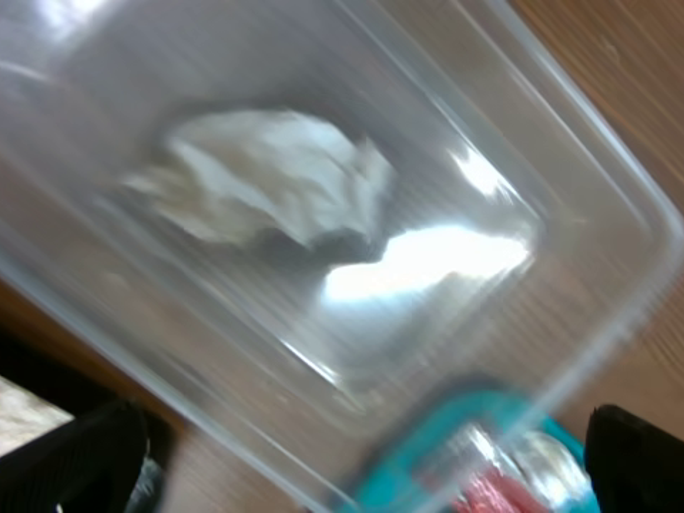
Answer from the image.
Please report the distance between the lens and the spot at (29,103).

25.4cm

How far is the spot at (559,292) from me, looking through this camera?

28.4cm

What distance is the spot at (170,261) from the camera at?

27.0cm

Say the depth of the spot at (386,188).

26.7cm

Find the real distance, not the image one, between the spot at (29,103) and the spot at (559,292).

32.2cm

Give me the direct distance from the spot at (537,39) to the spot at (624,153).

8.7cm

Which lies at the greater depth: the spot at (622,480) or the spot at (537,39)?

The spot at (537,39)

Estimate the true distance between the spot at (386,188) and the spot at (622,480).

20.5cm

